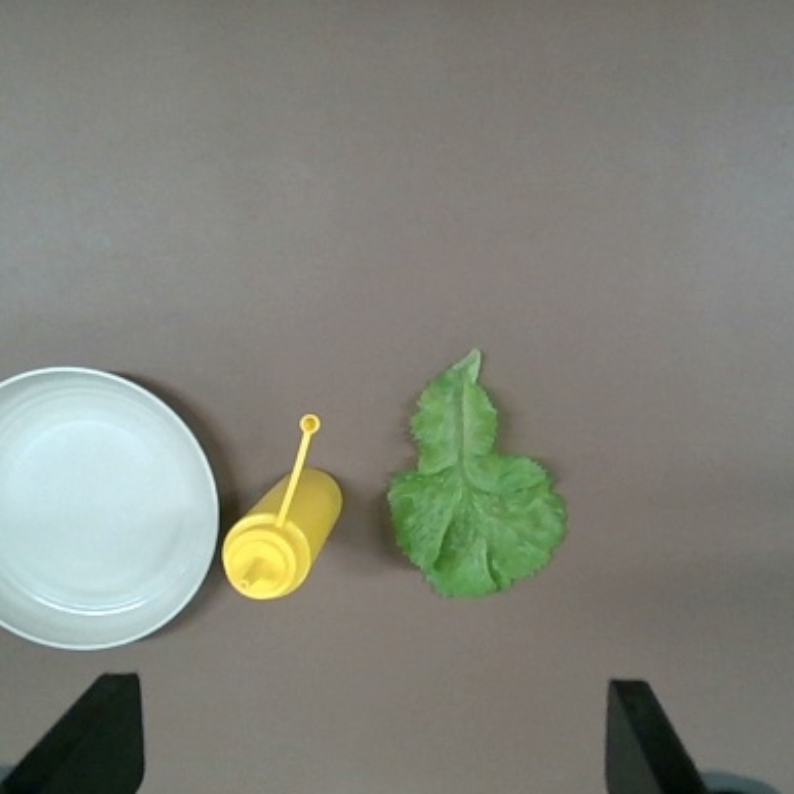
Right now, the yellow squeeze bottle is 0.256 m from the gripper tips.
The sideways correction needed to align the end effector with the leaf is 0.044 m to the right.
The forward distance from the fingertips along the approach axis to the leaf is 0.376 m.
